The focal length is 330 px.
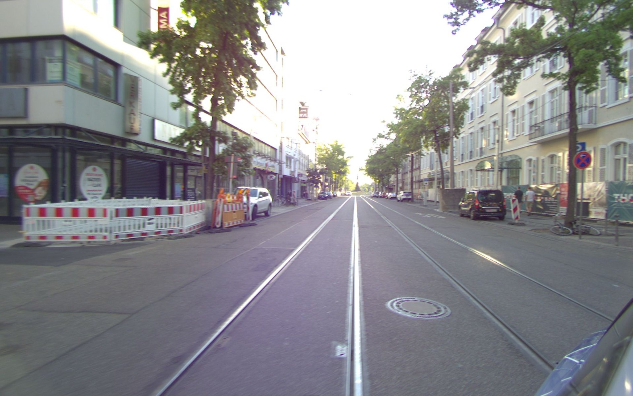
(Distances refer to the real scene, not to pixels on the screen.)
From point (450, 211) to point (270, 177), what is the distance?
69.6 ft

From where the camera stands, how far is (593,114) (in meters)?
17.5

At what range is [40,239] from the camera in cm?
900

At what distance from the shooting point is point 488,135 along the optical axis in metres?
31.5

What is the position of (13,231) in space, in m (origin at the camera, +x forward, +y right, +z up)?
(10.85, -9.92, -1.19)

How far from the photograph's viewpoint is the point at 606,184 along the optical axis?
1569 centimetres

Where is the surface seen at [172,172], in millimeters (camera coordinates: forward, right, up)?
(20544, -8757, 1339)

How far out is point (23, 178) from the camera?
1240cm

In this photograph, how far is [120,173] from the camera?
1509 centimetres

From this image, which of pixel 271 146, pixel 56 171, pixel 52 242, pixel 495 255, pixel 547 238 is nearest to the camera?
pixel 495 255

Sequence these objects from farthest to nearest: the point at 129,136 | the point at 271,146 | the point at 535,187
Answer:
the point at 271,146, the point at 535,187, the point at 129,136

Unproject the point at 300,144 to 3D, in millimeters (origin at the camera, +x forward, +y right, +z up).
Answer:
(61130, -2141, 9009)

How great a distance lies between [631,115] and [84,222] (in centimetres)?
2284

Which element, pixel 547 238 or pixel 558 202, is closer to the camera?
pixel 547 238

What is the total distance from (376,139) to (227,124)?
42.7 metres

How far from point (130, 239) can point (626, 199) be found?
20600 millimetres

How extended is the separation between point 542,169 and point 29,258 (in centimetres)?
2684

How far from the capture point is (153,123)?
54.6 feet

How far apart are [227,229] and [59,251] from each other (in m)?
5.33

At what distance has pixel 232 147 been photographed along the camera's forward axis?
48.3 feet

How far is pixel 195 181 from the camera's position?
71.7 feet

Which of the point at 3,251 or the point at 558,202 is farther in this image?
the point at 558,202
